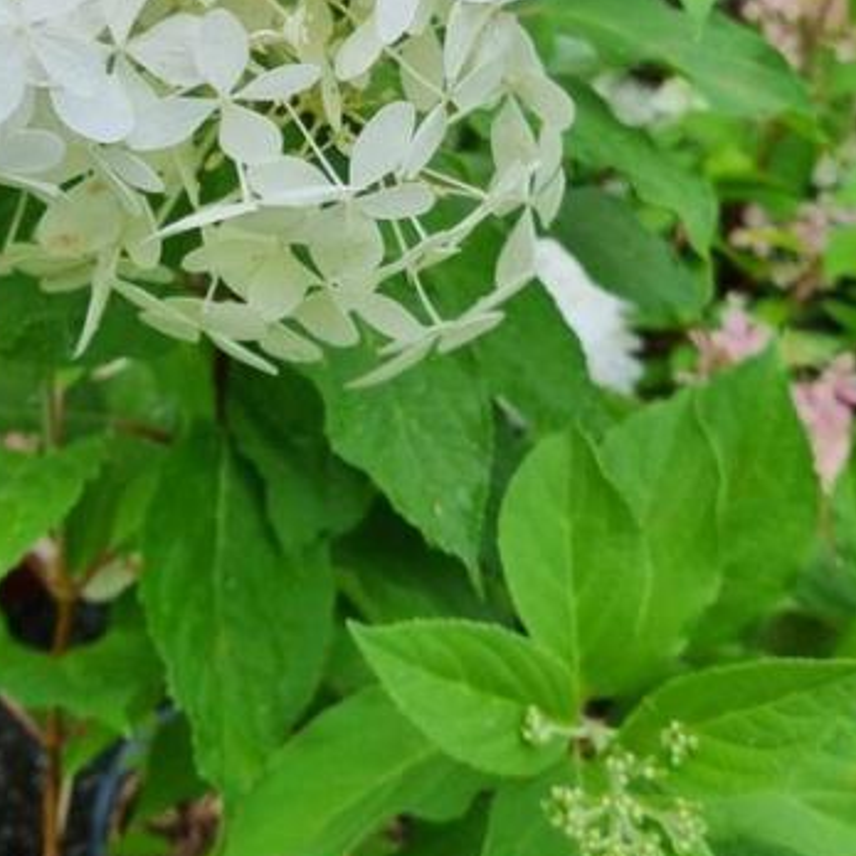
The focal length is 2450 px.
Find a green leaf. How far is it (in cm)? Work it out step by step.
Location: (233, 610)
Edges: (203, 432), (257, 775)
Apparent size = √((257 − 203)² + (775 − 432)²) = 347 px
Real size ≈ 8.0 cm
Depth = focal length × real size ÷ apparent size = 2450 × 8.0 ÷ 347 = 56.5 cm
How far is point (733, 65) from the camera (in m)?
0.624
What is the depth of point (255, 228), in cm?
49.4
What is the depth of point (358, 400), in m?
0.542
